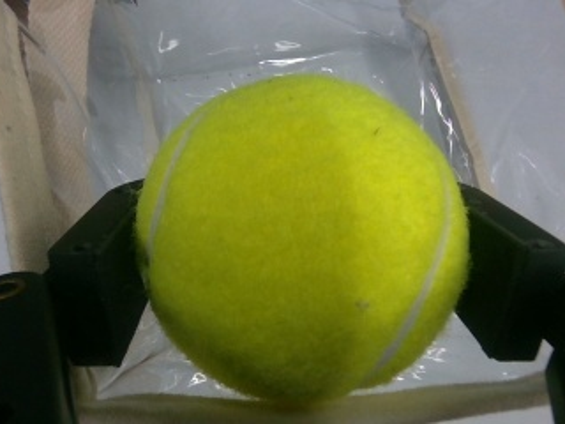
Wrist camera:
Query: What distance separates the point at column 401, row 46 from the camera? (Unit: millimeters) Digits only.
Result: 324
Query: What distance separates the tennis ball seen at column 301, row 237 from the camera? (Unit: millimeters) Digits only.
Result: 68
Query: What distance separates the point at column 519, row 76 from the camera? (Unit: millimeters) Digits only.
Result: 320
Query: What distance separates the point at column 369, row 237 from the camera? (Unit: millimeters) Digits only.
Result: 69
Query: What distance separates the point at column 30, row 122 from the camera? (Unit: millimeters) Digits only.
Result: 95
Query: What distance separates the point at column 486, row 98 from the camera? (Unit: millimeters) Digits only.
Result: 314
